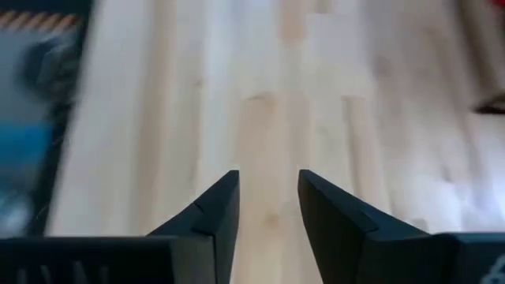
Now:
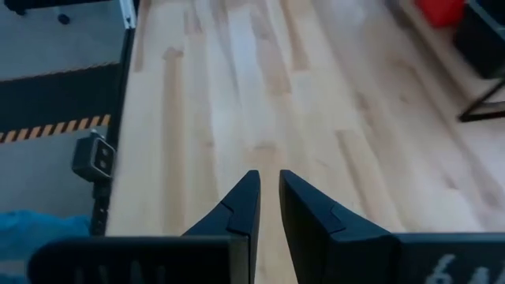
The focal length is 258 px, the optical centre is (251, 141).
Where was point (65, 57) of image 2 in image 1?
out of view
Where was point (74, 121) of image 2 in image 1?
[40, 18]
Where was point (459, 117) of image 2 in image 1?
[478, 108]
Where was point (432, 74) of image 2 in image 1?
[462, 51]
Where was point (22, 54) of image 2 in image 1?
out of view
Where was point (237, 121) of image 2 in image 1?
[236, 61]
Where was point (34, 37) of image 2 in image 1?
out of view
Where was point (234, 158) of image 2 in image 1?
[225, 105]
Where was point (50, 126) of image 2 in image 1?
[9, 17]
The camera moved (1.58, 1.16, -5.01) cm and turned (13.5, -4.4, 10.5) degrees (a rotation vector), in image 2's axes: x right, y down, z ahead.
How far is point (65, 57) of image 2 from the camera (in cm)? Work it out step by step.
Same point in image 1: out of view, so can't triangulate
Estimated depth ≈ 174.3 cm
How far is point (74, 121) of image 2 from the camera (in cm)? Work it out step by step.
Same point in image 1: (40, 18)
Lens distortion: small
Without the rotation = (40, 18) rotated by (-13.5, 4.4, -10.5) degrees = (71, 124)
Shift in x = 71 − 74 = -3 px, too small to triangulate
Estimated depth ≈ 148.8 cm
